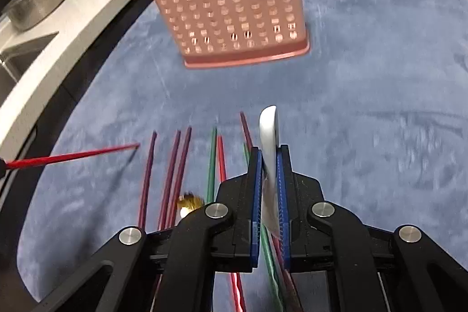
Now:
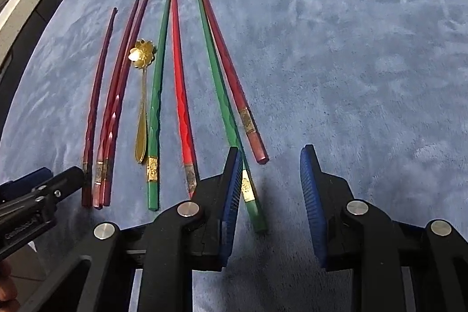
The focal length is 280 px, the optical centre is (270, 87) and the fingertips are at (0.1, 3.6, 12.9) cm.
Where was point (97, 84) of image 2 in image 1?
[142, 221]
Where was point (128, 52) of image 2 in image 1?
[175, 198]
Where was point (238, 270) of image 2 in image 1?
out of view
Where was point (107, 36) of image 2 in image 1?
[148, 166]
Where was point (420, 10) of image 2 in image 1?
[448, 198]
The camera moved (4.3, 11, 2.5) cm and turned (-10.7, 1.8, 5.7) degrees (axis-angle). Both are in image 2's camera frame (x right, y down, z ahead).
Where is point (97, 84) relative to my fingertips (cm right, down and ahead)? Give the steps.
Same point in image 1: (142, 221)
Lens distortion: too large to triangulate
Depth ≈ 24.7 cm
Right of the camera ≈ -17.6 cm
Down from the camera ≈ -0.3 cm
Offset = (right, down, depth) − fingertips = (-17.6, -0.3, 24.7) − (0.1, 3.6, 12.9) = (-17.7, -3.9, 11.8) cm
Between the fingers? no
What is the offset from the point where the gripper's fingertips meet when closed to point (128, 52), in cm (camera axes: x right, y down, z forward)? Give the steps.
Same point in image 1: (175, 198)
Lens distortion: too large to triangulate
Depth ≈ 25.6 cm
Right of the camera ≈ -14.3 cm
Down from the camera ≈ -3.6 cm
Offset = (right, down, depth) − fingertips = (-14.3, -3.6, 25.6) − (0.1, 3.6, 12.9) = (-14.4, -7.2, 12.7) cm
Between the fingers? no
